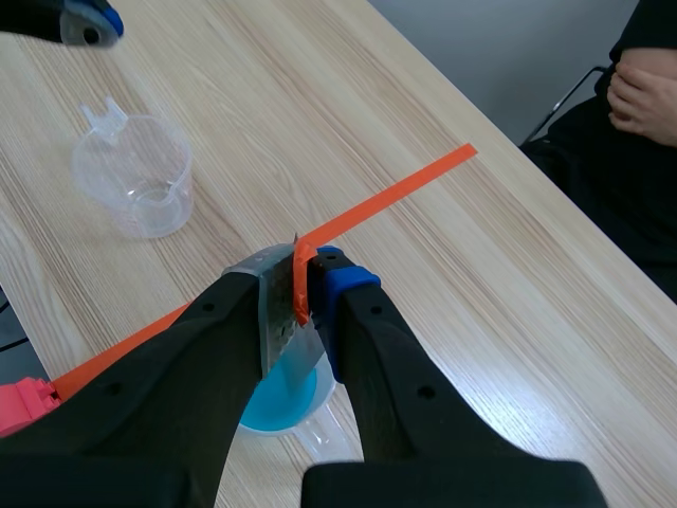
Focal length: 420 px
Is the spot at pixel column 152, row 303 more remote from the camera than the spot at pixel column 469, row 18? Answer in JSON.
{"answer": false}
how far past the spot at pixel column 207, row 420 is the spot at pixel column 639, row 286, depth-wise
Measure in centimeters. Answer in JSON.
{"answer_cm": 43.4}
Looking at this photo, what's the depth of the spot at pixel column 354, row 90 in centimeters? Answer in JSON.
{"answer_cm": 56.0}
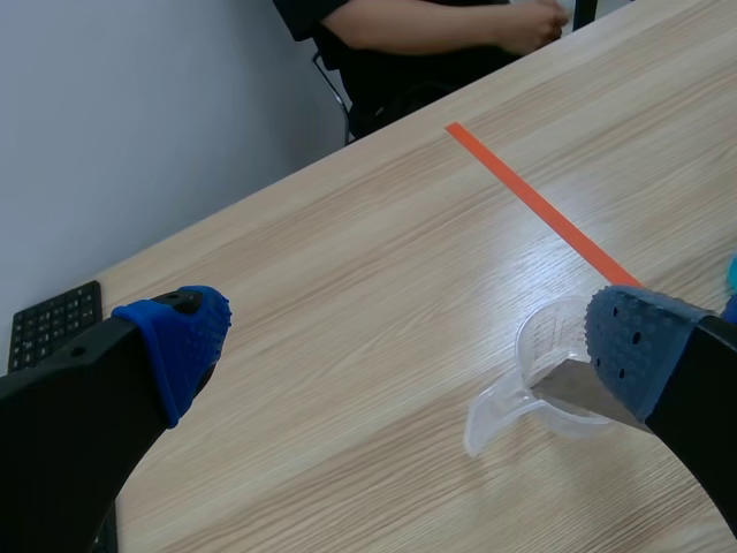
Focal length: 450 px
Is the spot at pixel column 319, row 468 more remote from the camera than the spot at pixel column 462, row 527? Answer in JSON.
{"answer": true}
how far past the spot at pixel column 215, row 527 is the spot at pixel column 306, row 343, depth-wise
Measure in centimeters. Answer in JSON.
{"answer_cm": 8.6}
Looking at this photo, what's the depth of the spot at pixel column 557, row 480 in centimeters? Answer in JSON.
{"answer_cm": 34.5}
